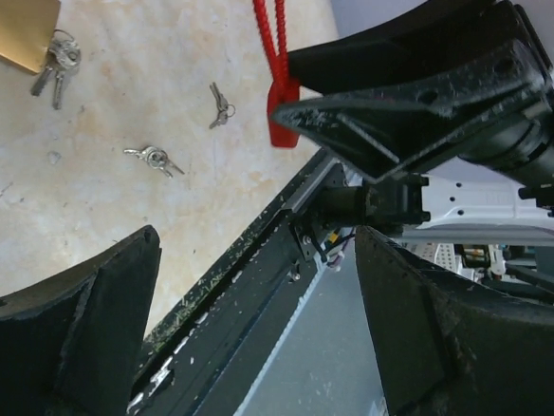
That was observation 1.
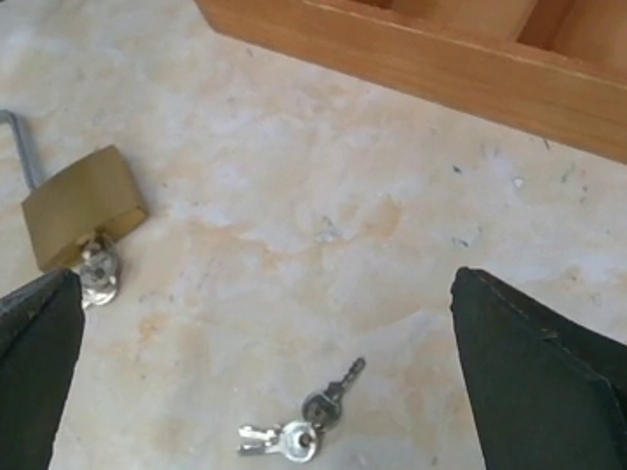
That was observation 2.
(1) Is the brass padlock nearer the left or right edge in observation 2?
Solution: Left
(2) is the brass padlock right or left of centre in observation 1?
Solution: Left
